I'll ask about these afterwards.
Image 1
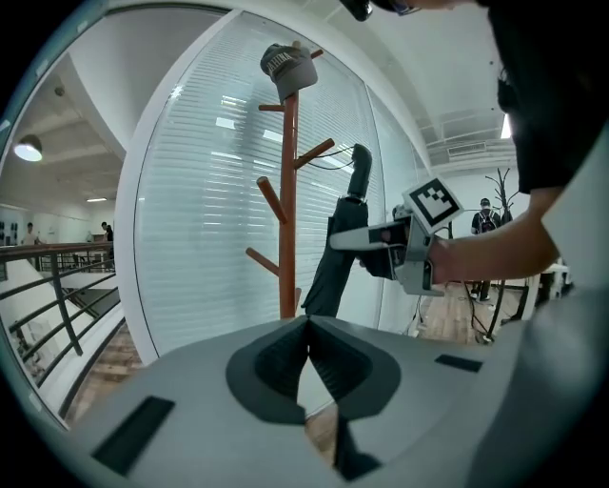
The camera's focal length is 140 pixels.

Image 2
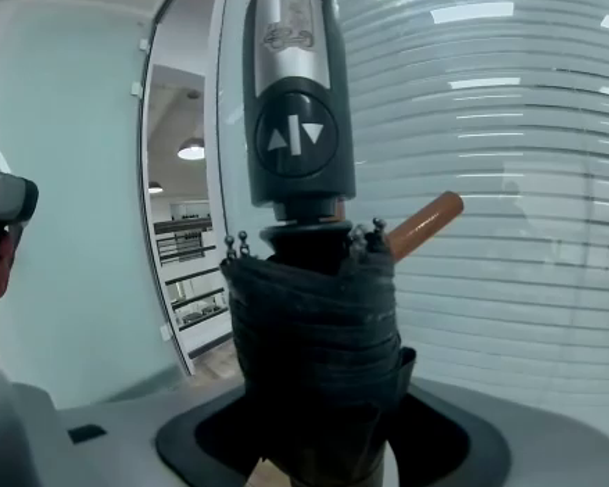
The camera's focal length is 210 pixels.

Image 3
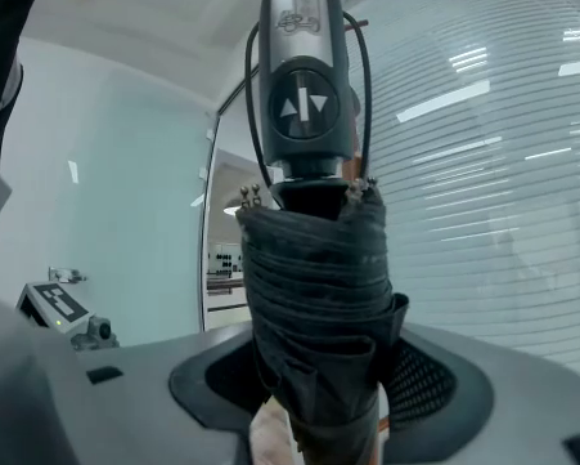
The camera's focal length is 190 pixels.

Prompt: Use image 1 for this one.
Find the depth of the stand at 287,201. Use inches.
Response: ~10in.

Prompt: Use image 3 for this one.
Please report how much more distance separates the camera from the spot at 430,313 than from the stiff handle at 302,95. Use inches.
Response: ~8in.

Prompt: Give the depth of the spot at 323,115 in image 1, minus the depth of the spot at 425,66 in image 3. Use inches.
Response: 8in.

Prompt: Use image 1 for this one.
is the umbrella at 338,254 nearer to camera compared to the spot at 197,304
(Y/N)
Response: Y.

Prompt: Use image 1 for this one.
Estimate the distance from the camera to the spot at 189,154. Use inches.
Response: ~10in.

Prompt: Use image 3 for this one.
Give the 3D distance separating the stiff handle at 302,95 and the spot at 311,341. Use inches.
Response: ~4in.

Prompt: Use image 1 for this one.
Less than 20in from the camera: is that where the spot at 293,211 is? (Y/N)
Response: Y.

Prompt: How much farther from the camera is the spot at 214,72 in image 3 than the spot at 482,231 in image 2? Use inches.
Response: 40in.

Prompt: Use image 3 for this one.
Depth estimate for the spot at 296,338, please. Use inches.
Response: ~3in.

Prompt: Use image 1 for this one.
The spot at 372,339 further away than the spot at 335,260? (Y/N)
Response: N.

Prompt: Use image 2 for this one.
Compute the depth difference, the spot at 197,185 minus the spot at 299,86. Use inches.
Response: ~159in.

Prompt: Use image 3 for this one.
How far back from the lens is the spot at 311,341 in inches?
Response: ~3in.

